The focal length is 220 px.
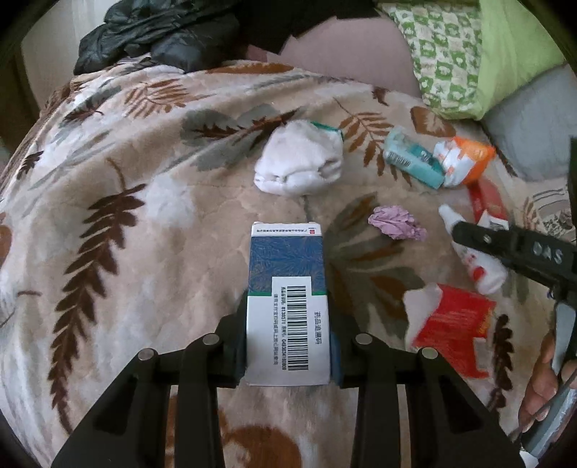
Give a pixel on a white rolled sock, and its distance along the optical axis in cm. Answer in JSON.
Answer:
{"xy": [299, 162], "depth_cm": 12.7}

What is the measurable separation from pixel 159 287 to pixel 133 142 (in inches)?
5.45

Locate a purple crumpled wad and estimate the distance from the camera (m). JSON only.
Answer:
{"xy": [396, 223], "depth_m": 0.155}

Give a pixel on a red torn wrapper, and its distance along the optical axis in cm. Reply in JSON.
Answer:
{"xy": [450, 328], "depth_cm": 11.5}

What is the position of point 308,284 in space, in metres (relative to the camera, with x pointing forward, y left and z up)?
(0.094, -0.009, -0.019)

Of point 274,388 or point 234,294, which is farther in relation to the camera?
point 234,294

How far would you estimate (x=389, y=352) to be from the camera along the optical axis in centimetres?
6.6

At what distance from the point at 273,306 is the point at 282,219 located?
8.2cm

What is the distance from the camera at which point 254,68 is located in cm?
30.3

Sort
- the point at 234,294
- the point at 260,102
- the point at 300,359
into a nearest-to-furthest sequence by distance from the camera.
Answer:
the point at 300,359 < the point at 234,294 < the point at 260,102

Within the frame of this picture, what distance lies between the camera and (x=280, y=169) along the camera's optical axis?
0.441 ft

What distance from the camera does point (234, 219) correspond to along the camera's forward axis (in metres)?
0.15

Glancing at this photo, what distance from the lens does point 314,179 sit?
0.426ft

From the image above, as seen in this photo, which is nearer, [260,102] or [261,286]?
[261,286]

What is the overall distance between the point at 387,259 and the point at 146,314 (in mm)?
173

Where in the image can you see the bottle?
(479, 262)

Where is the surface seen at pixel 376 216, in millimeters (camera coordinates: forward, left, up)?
(163, -69, 18)

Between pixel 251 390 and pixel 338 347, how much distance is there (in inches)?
2.54

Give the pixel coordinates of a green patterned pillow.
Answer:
[468, 54]

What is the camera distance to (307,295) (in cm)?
9.2

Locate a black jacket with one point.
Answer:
(155,32)

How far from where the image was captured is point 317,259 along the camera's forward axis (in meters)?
0.10

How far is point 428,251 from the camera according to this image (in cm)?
16.4
